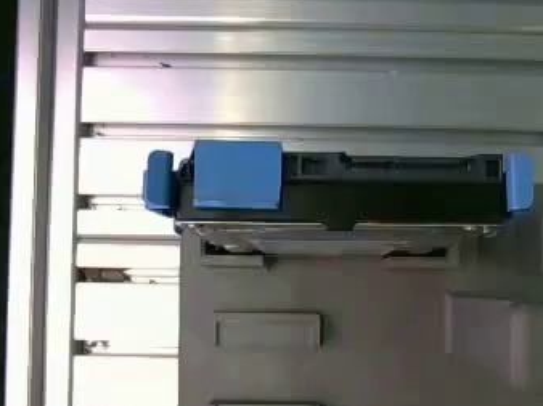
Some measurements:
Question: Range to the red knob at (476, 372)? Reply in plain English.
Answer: There isn't a red knob in this view.

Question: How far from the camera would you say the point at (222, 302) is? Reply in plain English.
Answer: Roughly 335 millimeters from the viewpoint.

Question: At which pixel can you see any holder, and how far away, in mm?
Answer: (365, 379), 327 millimeters

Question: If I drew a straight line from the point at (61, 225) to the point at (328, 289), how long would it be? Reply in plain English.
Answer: Estimated: 149 millimeters.

